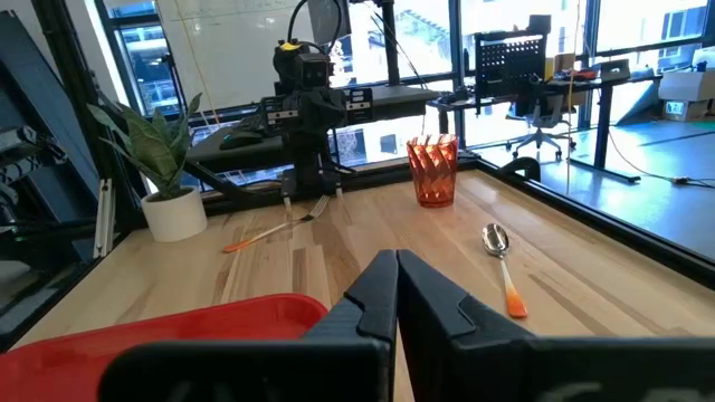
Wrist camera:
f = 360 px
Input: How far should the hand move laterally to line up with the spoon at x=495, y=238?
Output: right by 16.2 cm
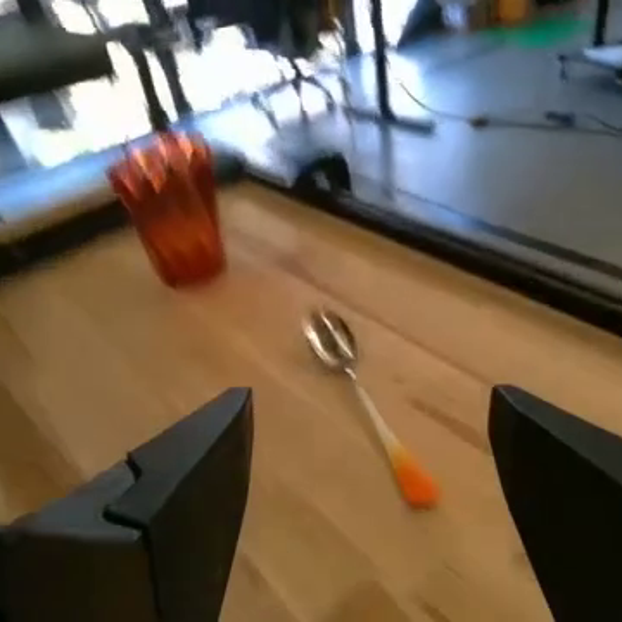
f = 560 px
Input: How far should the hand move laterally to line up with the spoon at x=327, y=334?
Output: left by 1.0 cm
